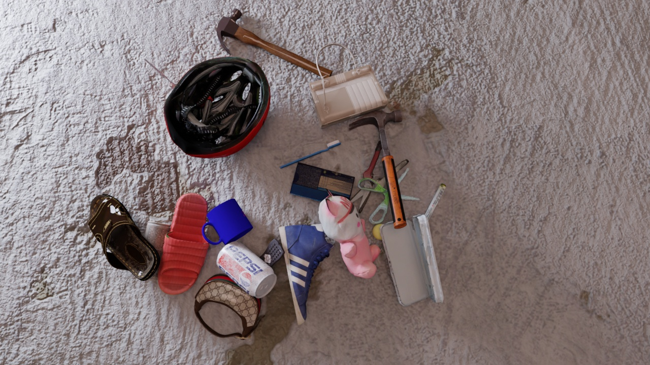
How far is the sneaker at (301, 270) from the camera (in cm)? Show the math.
Opposite edges: (283, 225), (303, 322)
Real span across the line of sight ≈ 23.5 cm
Apparent span = √((303 - 283)² + (322 - 225)²) = 99 px
Focal length ≈ 470 px
Distance = focal length × real span / apparent span = 470 × 23.5 / 99 = 111.6 cm
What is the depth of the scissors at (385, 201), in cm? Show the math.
Opposite edges: (358, 184), (409, 169)
Real span across the line of sight ≈ 13.3 cm
Apparent span = √((409 - 358)² + (184 - 169)²) = 53 px
Distance = focal length × real span / apparent span = 470 × 13.3 / 53 = 117.9 cm
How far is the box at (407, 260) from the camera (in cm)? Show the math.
Opposite edges: (418, 214), (436, 302)
Real span across the line of sight ≈ 21.2 cm
Apparent span = √((436 - 418)² + (302 - 214)²) = 90 px
Distance = focal length × real span / apparent span = 470 × 21.2 / 90 = 110.7 cm
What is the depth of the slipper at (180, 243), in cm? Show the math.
Opposite edges: (195, 193), (177, 294)
Real span across the line of sight ≈ 24.5 cm
Apparent span = √((195 - 177)² + (294 - 193)²) = 103 px
Distance = focal length × real span / apparent span = 470 × 24.5 / 103 = 111.8 cm
